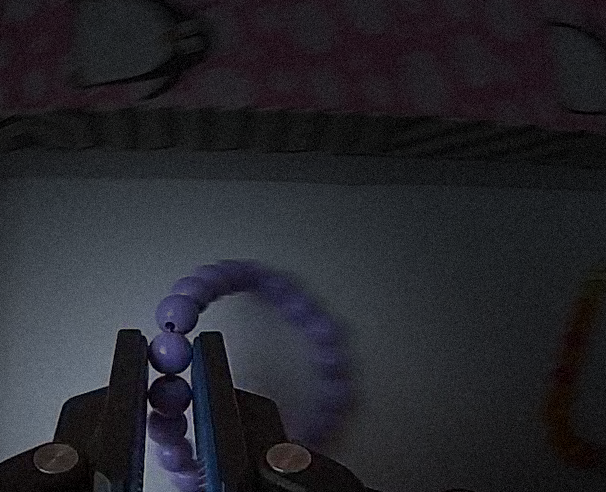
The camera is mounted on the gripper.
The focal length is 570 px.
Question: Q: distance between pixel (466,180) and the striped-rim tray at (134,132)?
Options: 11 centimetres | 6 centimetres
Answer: 11 centimetres

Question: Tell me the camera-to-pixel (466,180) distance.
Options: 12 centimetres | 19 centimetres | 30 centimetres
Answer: 19 centimetres

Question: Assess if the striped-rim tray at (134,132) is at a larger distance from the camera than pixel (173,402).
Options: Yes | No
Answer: Yes

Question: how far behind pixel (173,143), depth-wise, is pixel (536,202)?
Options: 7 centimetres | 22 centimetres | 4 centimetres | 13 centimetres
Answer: 4 centimetres

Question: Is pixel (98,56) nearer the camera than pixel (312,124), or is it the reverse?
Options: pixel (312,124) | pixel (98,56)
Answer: pixel (312,124)

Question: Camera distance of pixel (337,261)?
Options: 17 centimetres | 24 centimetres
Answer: 17 centimetres

